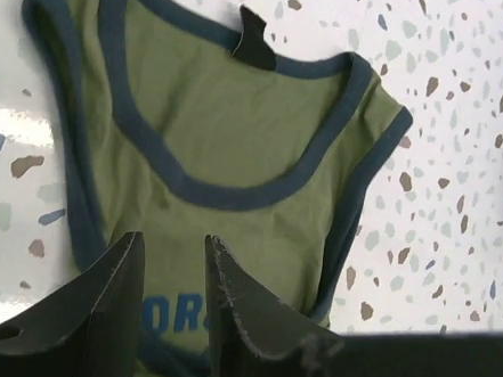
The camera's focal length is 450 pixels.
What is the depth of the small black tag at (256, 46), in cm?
33.1
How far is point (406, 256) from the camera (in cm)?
42.8
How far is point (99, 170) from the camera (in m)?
0.273
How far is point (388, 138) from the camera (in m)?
0.379
